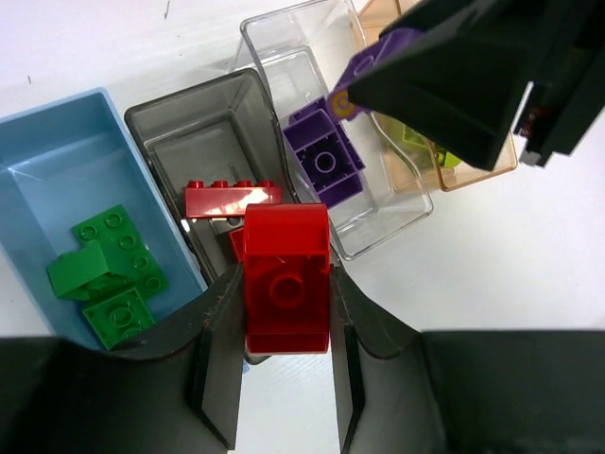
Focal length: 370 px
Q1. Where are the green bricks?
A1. In the blue bin.

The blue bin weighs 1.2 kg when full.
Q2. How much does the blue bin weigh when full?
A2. 1.2 kg

Q3. how far forward along the gripper's pointing direction is the grey bin at <180, 132> relative to the finger tips
Round it.
A3. 5in

Q4. Need the left-right offset of the grey bin at <180, 132> wrt the fingertips. Round it.
A4. 3in left

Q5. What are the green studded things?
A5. They are toy building bricks.

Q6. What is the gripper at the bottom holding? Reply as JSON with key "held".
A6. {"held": "red toy brick"}

